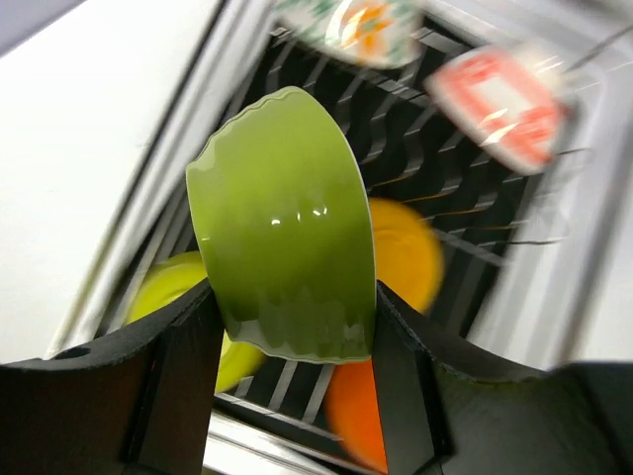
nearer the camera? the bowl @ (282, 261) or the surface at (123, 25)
That would be the bowl @ (282, 261).
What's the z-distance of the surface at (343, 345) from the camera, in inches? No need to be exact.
It's about 5 in away.
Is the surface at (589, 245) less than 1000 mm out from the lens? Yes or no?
yes
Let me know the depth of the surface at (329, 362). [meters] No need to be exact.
The depth is 0.13 m.
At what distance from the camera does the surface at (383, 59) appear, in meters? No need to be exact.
It's about 0.28 m away.
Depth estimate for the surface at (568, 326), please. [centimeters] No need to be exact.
42 cm.
